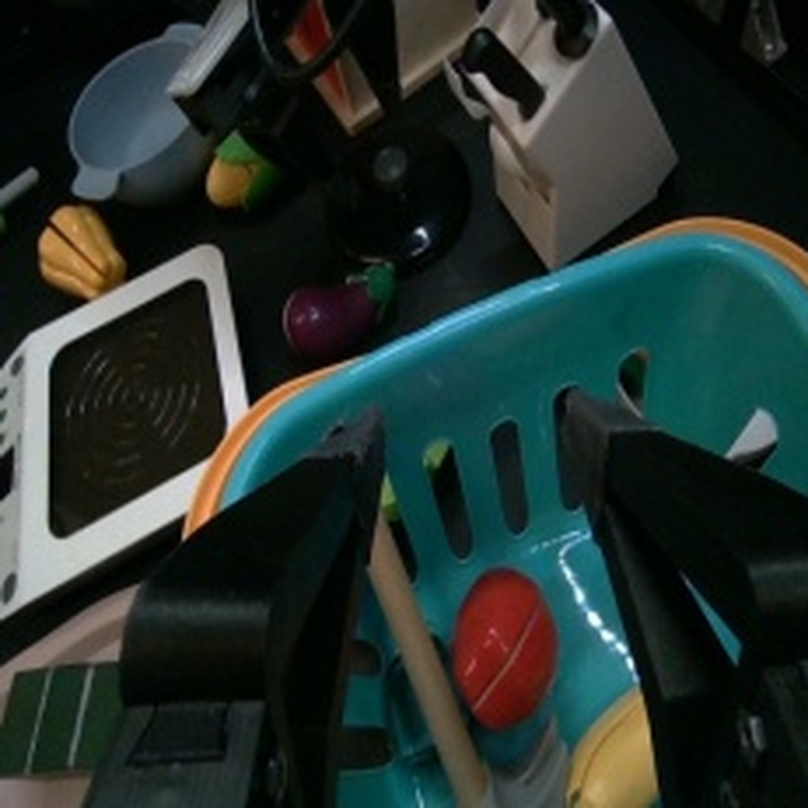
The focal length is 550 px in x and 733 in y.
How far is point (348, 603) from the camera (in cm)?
11.4
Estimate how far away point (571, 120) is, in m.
0.283
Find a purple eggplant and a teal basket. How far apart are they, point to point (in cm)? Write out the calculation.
Purple eggplant: at (323, 323), depth ≈ 32.9 cm
Teal basket: at (715, 330), depth ≈ 22.4 cm
Offset in the image plane ≈ 18.5 cm
Depth offset = 32.9 - 22.4 = 10.5 cm
Total distance = √(offset in the image plane² + depth offset²) = √(18.5² + 10.5²) = 21.3 cm
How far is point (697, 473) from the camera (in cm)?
9.6
